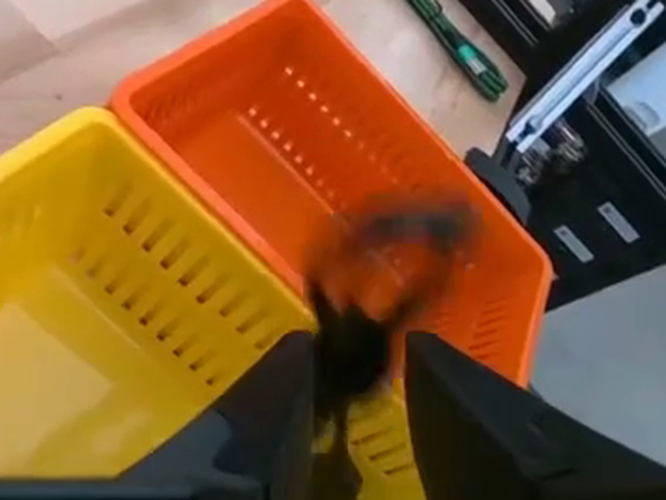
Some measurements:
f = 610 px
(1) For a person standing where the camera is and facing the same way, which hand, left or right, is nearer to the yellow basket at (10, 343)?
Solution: left
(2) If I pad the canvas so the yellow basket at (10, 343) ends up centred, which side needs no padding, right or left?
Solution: right
